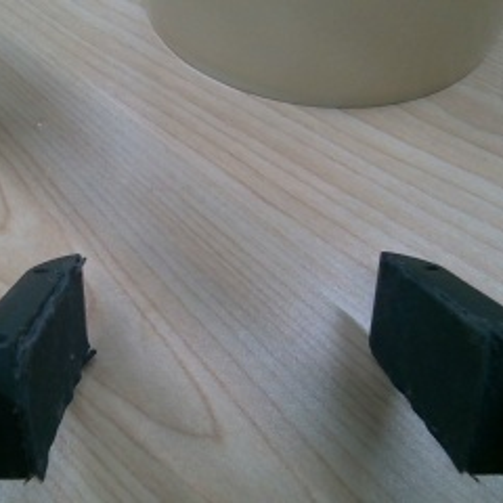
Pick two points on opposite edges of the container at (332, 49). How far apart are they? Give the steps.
True size ≈ 10.1 cm
Edge pixels: (177, 54), (485, 54)
Size in pixels = 485 − 177 = 308 px
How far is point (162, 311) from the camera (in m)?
0.110
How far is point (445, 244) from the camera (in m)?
0.120
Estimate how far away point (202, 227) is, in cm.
12.2
